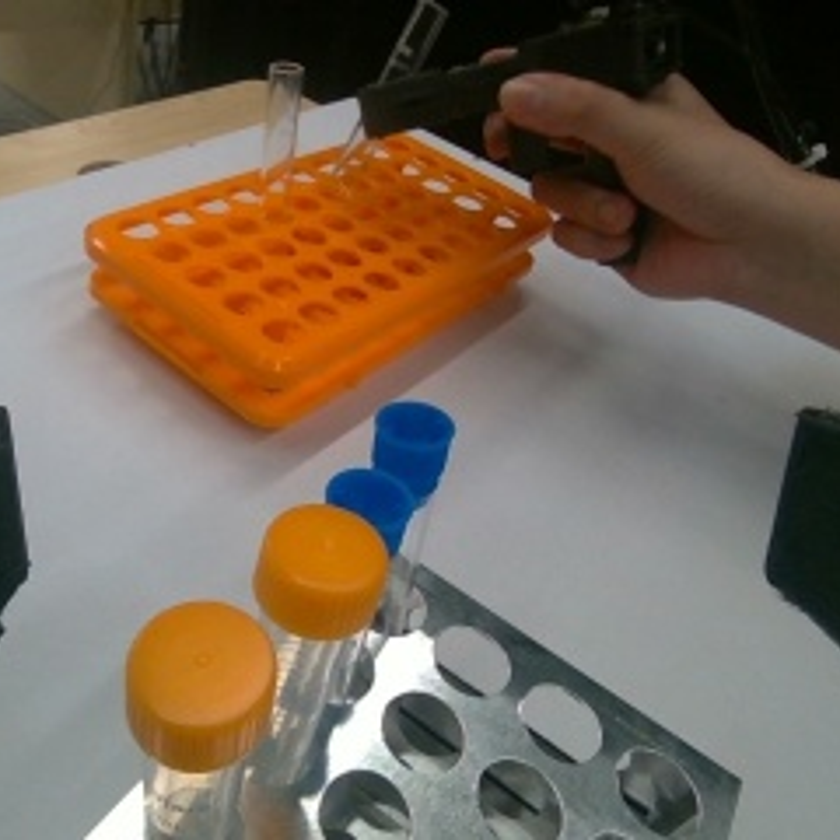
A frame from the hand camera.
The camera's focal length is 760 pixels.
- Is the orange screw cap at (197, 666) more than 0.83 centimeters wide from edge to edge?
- yep
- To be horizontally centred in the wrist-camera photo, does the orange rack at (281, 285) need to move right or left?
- right
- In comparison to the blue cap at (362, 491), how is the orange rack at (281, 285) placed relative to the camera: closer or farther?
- farther
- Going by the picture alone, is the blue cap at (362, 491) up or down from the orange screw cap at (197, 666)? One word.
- up
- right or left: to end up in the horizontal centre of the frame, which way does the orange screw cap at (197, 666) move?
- right
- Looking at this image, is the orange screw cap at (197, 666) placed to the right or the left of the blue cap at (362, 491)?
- left
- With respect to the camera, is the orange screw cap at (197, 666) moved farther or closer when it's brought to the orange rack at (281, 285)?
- farther
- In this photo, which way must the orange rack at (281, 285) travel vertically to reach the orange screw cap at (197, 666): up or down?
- down
